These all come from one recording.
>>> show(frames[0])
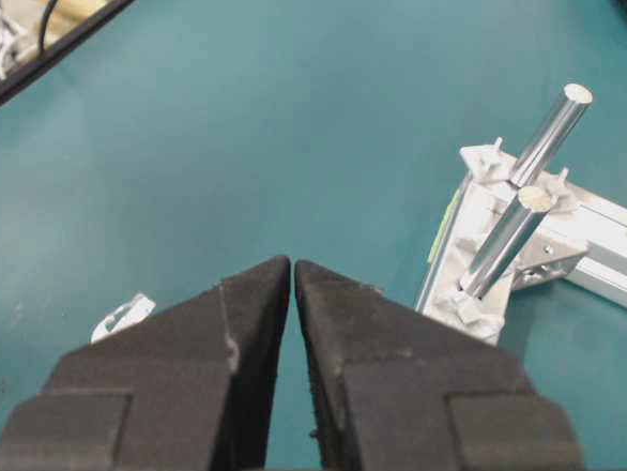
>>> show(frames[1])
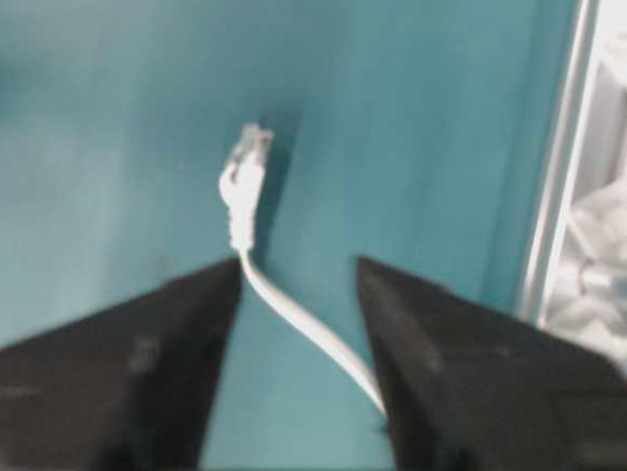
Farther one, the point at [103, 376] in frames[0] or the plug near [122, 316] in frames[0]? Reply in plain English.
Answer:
Looks like the plug near [122, 316] in frames[0].
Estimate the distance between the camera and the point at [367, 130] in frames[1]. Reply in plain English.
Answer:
Estimated at 23.3 centimetres.
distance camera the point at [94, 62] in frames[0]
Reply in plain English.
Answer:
About 34.9 centimetres from the camera.
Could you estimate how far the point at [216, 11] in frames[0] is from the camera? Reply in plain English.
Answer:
It's roughly 40.7 centimetres from the lens.
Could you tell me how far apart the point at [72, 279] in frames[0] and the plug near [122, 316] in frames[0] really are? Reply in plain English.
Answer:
2.6 centimetres or so.
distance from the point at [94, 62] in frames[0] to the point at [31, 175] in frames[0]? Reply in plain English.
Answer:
Around 8.5 centimetres, point to point.
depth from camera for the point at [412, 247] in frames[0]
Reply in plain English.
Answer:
The point at [412, 247] in frames[0] sits about 31.9 centimetres away.
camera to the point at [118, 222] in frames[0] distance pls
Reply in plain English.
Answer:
Depth: 28.7 centimetres.
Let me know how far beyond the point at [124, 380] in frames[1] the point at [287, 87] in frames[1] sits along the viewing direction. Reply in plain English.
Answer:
Something like 15.3 centimetres.
